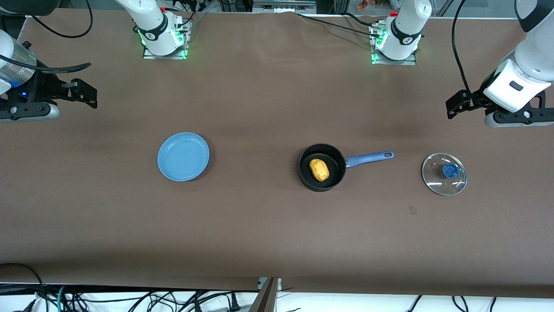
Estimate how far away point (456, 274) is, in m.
0.970
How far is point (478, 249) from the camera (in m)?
0.997
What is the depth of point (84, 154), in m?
1.110
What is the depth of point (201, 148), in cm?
111.0
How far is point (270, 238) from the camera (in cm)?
100.6
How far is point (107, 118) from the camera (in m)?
1.160
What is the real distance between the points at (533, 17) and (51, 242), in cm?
143.1
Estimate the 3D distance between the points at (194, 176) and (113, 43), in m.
0.758
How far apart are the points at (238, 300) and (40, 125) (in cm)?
105.9
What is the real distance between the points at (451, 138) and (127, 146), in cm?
129.0
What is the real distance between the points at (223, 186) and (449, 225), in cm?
84.0
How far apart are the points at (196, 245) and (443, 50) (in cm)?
133.2
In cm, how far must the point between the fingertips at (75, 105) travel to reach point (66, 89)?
10.3
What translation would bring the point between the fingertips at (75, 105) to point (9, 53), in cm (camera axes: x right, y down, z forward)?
5.4, -4.2, -22.4
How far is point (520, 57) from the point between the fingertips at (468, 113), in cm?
23.5
